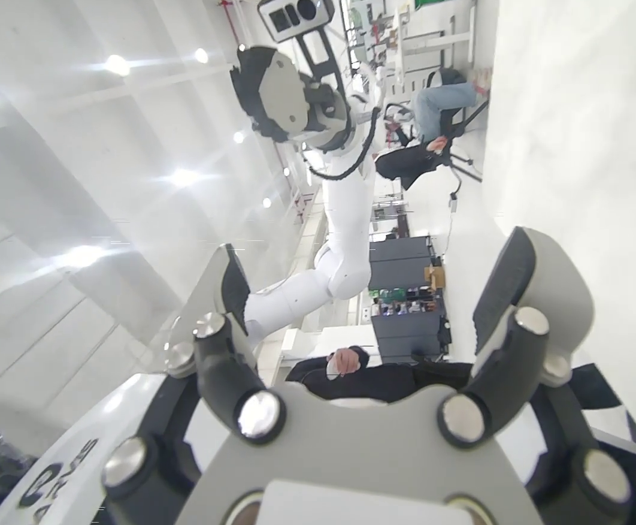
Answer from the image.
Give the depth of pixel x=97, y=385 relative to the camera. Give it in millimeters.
About 4228 mm.

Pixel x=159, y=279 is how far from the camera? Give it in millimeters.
Approximately 4550 mm.

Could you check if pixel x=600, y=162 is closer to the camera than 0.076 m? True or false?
false

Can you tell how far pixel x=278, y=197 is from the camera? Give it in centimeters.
It's 650.3 cm away.

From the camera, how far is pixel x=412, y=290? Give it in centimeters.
Pixel x=412, y=290 sits about 426.0 cm away.

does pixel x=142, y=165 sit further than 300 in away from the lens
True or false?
false

